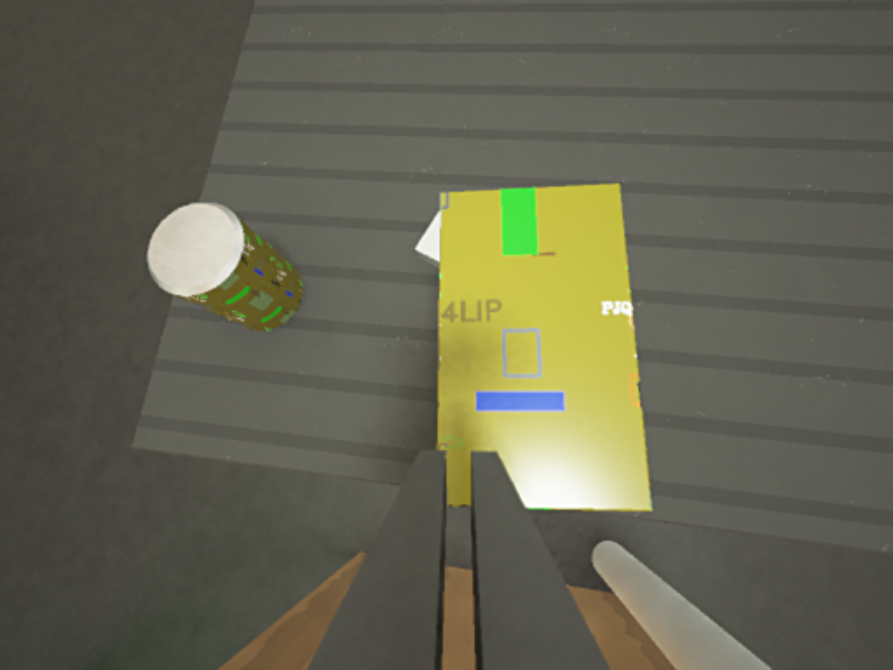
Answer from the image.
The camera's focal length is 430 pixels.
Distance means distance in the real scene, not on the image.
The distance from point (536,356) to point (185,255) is 270 mm.
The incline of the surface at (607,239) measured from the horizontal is 0 degrees.
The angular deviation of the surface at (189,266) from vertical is 90 degrees.
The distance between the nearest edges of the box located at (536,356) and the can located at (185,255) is 157 mm.
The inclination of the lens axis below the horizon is 75 degrees.
